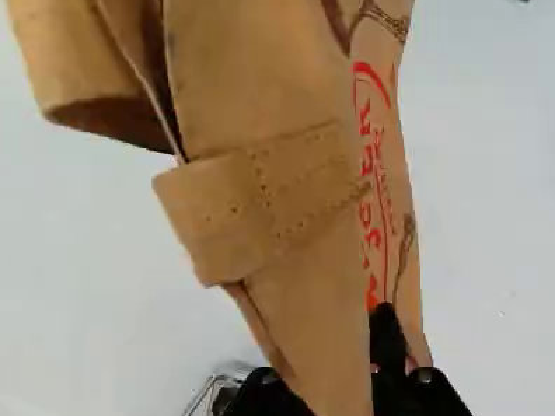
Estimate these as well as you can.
more remote of the surface at 185,362 and the surface at 419,206 = the surface at 185,362
estimated depth of the surface at 508,405 = 87.2 centimetres
straight-line distance the surface at 508,405 to the surface at 73,261 = 140.2 centimetres
excess range of the surface at 73,261 relative to the surface at 491,34 = 36.0 centimetres
true distance the surface at 231,336 to the surface at 185,362 = 17.6 centimetres
farther from lens, the surface at 231,336 or the surface at 422,154 = the surface at 231,336
Euclidean the surface at 491,34–the surface at 419,206 = 46.7 centimetres
